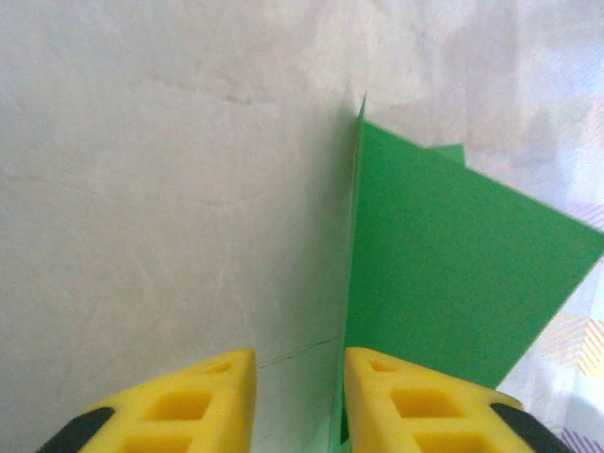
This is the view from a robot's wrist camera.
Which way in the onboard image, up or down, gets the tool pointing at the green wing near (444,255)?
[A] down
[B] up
[B] up
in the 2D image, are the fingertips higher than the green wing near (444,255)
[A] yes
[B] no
[B] no
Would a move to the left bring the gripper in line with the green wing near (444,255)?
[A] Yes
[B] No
[B] No
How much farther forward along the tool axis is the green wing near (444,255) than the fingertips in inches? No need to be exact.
1 inch
